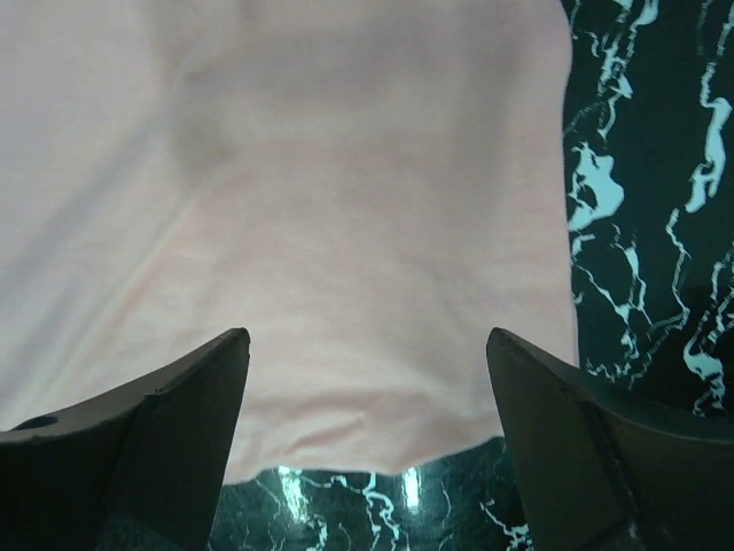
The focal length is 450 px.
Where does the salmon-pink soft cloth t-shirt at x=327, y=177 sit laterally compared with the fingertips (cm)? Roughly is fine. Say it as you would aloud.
Left two centimetres

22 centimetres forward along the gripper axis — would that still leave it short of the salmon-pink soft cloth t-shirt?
No

